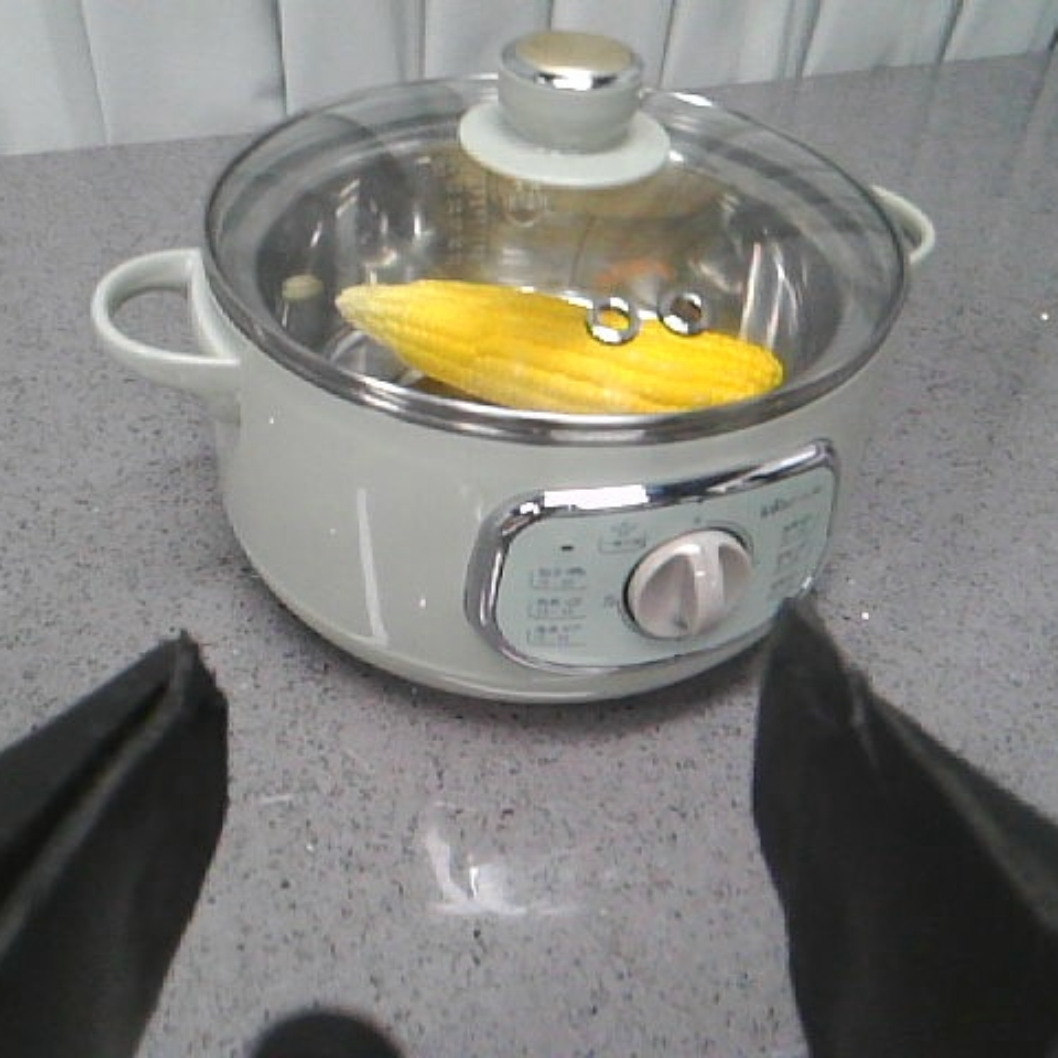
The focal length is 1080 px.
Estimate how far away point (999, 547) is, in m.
0.461
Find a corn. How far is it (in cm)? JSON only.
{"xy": [508, 347], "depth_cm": 40.6}
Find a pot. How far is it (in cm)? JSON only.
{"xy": [488, 549], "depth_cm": 30.8}
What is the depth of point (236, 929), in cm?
31.9
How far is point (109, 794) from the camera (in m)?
0.085
